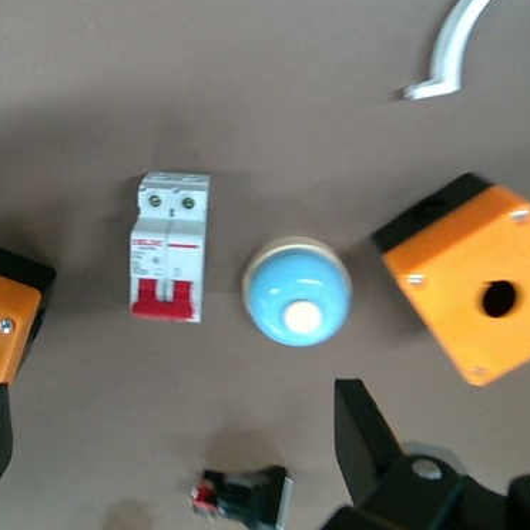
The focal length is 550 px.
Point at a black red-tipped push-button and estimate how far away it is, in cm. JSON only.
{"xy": [244, 496], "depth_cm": 36.6}
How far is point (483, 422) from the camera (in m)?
0.369
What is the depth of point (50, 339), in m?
0.365
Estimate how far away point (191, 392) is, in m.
0.372
